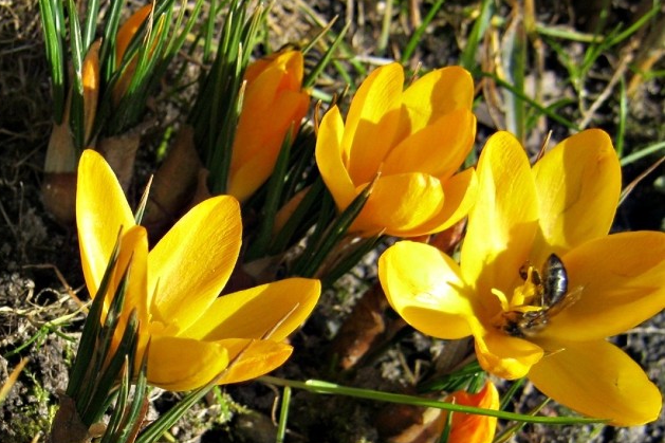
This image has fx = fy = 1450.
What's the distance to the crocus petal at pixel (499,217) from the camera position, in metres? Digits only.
0.238

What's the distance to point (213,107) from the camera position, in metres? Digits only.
0.241

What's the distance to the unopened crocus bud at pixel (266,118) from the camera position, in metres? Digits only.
0.237

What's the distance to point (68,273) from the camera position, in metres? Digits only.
0.257

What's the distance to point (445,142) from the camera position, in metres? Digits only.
0.227

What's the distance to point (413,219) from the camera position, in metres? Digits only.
0.224

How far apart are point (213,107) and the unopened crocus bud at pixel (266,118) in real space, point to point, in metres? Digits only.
0.010

